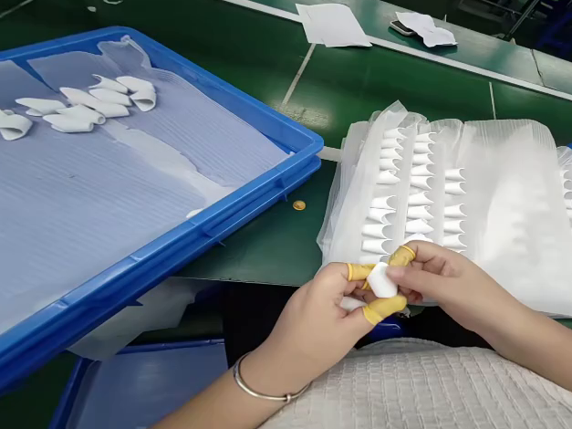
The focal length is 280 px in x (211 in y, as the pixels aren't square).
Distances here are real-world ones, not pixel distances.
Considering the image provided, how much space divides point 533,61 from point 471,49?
0.248 m

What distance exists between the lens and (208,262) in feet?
1.602

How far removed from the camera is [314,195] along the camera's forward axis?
508mm

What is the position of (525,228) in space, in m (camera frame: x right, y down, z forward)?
(0.341, 0.029, 0.330)

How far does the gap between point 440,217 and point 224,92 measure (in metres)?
0.390

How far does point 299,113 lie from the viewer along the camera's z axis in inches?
24.17

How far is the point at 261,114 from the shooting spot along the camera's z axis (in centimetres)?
43.5

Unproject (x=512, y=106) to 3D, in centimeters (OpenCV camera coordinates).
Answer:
(62.3, -41.6, 63.9)

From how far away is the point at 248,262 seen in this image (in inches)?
18.26

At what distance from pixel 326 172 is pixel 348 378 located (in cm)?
39.2

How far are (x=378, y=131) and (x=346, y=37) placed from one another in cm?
56.1

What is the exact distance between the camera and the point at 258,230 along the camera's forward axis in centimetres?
49.2

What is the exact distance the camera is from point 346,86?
25.79 inches

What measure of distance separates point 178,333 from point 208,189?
0.873 metres

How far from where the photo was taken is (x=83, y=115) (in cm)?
50.3

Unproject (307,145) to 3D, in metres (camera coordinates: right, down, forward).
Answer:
(0.029, -0.124, 0.399)

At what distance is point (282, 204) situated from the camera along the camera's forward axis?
0.506 m

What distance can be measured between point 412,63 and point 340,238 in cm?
74.2
